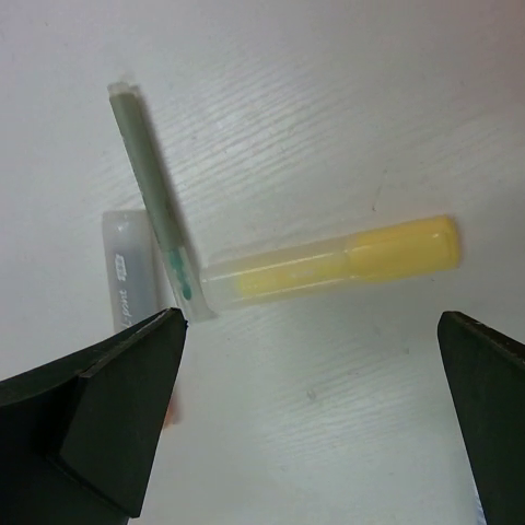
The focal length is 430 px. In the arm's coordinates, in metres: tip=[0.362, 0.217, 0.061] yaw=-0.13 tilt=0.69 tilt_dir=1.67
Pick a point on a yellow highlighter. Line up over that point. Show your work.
Yellow highlighter: at (335, 263)
Where the gripper would land: (332, 284)
Gap right in the picture ≈ 0.003 m
Gap up in the picture ≈ 0.011 m
Picture right, in the arm's axes = (cos(yaw), sin(yaw)) = (cos(-0.13), sin(-0.13)) = (0.992, -0.130)
Picture up, in the arm's axes = (-sin(yaw), cos(yaw)) = (0.130, 0.992)
Move = gap right × picture right + gap up × picture up = 0.003 × (0.992, -0.130) + 0.011 × (0.130, 0.992) = (0.004, 0.011) m
Target = tip + move = (0.362, 0.217) + (0.004, 0.011) = (0.366, 0.228) m
Distance to move = √(0.004² + 0.011²) = 0.012 m
Lined up already (within 0.02 m)? 0.012 < 0.02, so yes
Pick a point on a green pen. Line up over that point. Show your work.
Green pen: at (149, 186)
Where the gripper would land: (332, 284)
Gap right in the picture ≈ -0.087 m
Gap up in the picture ≈ 0.046 m
Picture right, in the arm's axes = (cos(yaw), sin(yaw)) = (cos(-0.13), sin(-0.13)) = (0.992, -0.130)
Picture up, in the arm's axes = (-sin(yaw), cos(yaw)) = (0.130, 0.992)
Move = gap right × picture right + gap up × picture up = -0.087 × (0.992, -0.130) + 0.046 × (0.130, 0.992) = (-0.080, 0.057) m
Target = tip + move = (0.362, 0.217) + (-0.080, 0.057) = (0.282, 0.274) m
Distance to move = √((-0.080)² + 0.057²) = 0.098 m
Lined up already (within 0.02 m)? 0.098 ≥ 0.02, so no
